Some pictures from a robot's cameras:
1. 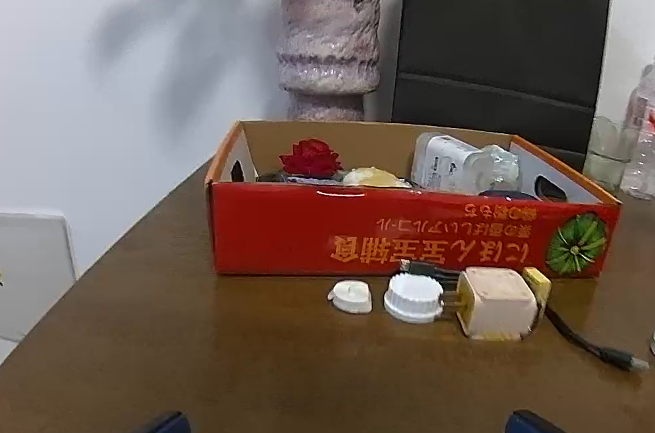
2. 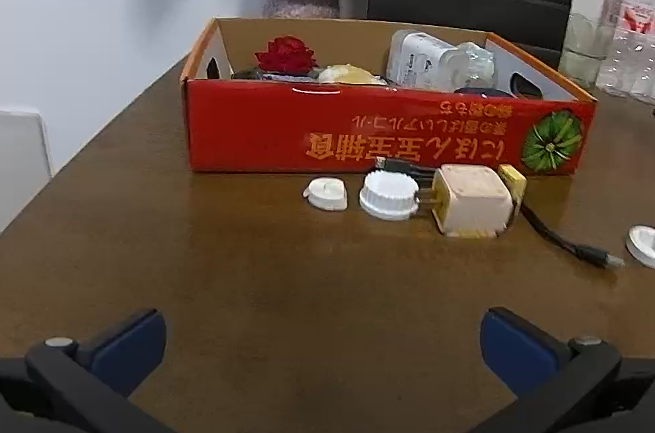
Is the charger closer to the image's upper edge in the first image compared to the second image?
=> no
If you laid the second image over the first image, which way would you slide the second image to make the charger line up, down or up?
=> down
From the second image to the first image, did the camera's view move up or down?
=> up
